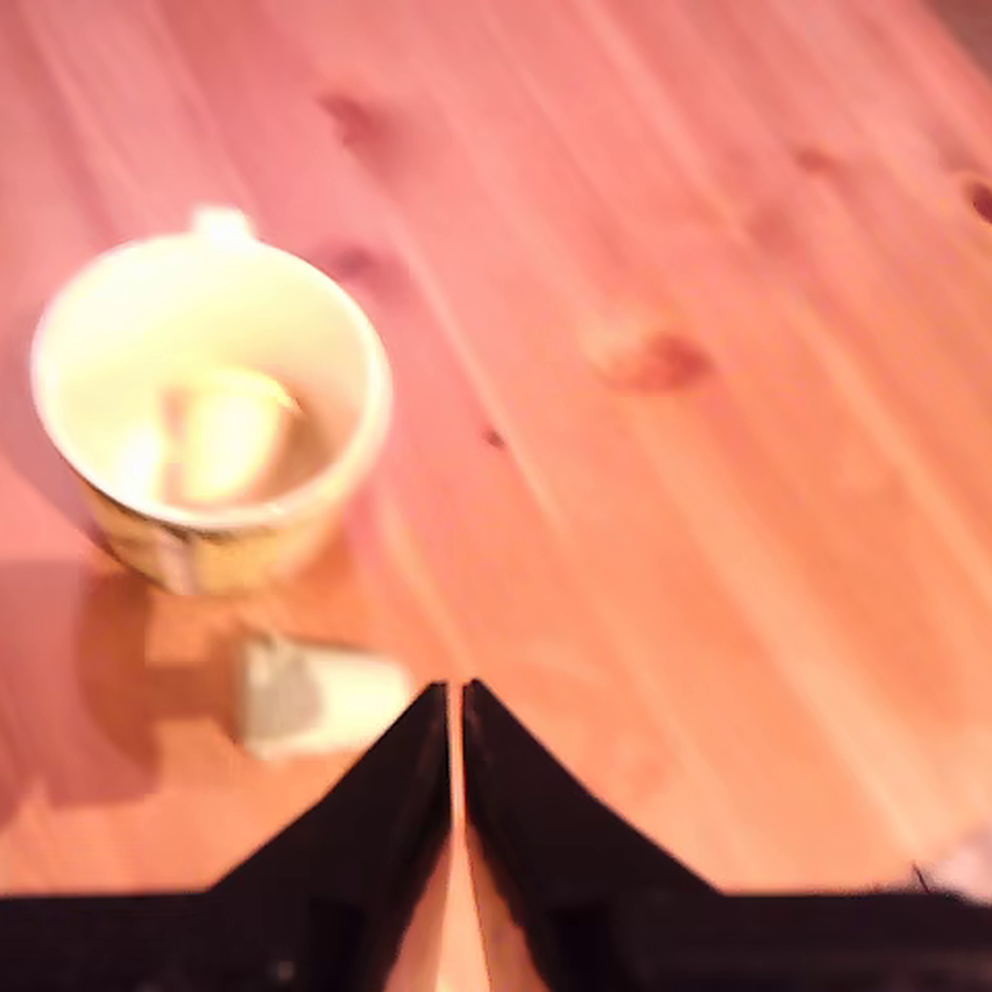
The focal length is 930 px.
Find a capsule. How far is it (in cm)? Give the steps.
Location: (313, 695)
Opposite edges: (325, 645), (325, 753)
Size in pixels = 753 - 645 = 108 px
True size ≈ 2.9 cm
Distance from the camera = focal length × true size / size in pixels = 930 × 2.9 / 108 = 25.0 cm
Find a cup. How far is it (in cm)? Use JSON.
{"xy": [205, 414], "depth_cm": 27.2}
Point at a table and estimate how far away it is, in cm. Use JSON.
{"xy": [740, 478], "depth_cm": 33.6}
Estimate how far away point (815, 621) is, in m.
0.318
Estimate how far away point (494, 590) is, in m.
0.303
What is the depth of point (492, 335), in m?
0.343
